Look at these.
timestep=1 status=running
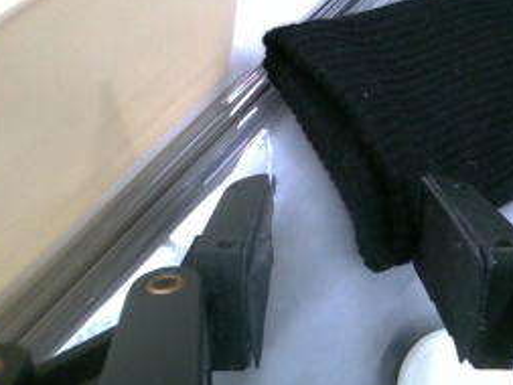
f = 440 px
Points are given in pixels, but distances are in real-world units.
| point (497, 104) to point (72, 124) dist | 106 millimetres. |
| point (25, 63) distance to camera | 66 millimetres. |
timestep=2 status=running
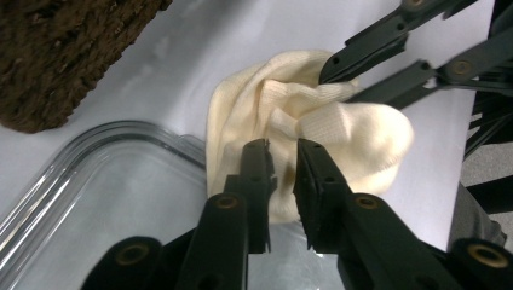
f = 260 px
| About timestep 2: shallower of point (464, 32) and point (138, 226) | Point (138, 226). |
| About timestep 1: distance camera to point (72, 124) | 87 millimetres. |
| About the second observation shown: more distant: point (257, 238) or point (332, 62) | Point (332, 62). |
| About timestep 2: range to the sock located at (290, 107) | 102 millimetres. |
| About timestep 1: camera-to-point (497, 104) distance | 114 millimetres. |
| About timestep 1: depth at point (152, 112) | 113 millimetres. |
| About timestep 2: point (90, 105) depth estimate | 113 millimetres. |
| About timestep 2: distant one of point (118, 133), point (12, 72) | Point (118, 133). |
